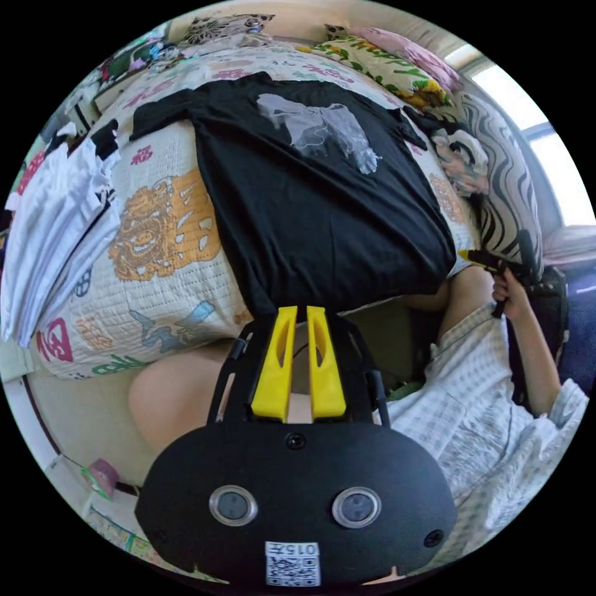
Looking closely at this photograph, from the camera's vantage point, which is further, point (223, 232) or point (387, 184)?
point (387, 184)

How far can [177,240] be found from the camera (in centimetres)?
19.3

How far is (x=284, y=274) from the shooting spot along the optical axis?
23.6 cm

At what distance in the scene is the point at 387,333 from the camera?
89.8 cm

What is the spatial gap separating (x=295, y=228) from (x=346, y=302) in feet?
0.48

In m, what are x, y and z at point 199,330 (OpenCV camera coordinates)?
(-0.156, 0.041, 0.243)

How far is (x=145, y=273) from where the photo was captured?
0.578 ft

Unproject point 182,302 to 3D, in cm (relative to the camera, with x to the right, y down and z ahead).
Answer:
(-15.7, -0.3, 20.1)

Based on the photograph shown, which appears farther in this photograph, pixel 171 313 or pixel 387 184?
pixel 387 184

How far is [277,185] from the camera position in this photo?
0.23m

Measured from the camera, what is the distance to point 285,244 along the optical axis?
0.761 ft

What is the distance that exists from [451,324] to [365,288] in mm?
289

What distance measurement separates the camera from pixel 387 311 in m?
0.90

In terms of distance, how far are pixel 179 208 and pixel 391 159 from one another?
1.511 feet

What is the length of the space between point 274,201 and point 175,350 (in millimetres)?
318

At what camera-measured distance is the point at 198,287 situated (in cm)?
20.5

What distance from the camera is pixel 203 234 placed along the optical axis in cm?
20.3

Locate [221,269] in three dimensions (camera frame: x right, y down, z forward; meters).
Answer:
(-0.103, -0.046, 0.211)

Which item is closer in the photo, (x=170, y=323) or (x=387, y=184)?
(x=170, y=323)

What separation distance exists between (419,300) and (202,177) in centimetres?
65.5

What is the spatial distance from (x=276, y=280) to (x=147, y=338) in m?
0.23
